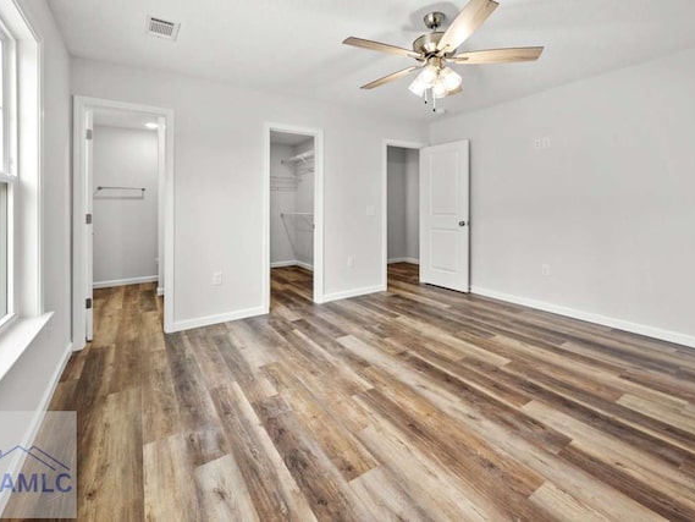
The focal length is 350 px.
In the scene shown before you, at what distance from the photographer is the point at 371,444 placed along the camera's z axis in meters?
1.74

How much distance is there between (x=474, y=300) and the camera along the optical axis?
174 inches

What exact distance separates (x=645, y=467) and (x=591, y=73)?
3364 mm

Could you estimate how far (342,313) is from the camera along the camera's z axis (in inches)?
154

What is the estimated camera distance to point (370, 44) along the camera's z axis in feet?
7.17

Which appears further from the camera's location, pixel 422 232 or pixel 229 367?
pixel 422 232

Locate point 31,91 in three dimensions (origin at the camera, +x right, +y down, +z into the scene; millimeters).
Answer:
(-1698, -912, 1949)

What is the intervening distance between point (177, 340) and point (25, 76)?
6.91 feet

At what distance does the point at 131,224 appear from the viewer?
18.3 feet

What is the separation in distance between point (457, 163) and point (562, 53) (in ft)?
6.31

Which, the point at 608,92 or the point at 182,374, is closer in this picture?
the point at 182,374

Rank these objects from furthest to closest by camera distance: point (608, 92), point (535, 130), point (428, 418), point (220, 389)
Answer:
point (535, 130) → point (608, 92) → point (220, 389) → point (428, 418)

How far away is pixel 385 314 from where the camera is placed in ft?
12.6

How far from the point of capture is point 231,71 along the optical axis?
328cm

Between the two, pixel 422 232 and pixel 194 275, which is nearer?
pixel 194 275

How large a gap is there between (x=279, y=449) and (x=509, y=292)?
356 centimetres

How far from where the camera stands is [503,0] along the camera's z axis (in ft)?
7.06

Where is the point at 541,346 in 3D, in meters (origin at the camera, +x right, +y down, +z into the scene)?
(1.63, 0.72, 2.93)

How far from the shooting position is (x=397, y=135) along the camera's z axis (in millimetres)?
4913

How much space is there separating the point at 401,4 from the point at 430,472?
2.62 meters

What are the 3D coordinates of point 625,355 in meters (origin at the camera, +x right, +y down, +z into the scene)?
(2.21, 0.75, 2.75)

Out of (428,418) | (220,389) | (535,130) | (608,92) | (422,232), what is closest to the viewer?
(428,418)

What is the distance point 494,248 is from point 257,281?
2.96 m
